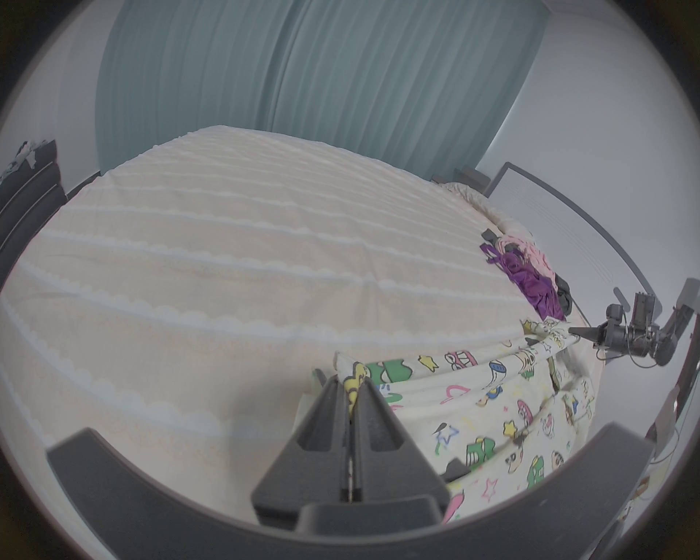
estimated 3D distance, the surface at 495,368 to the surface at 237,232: 35 centimetres
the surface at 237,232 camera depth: 22 centimetres
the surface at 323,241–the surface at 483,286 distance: 33 centimetres
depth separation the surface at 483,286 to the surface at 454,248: 8 centimetres
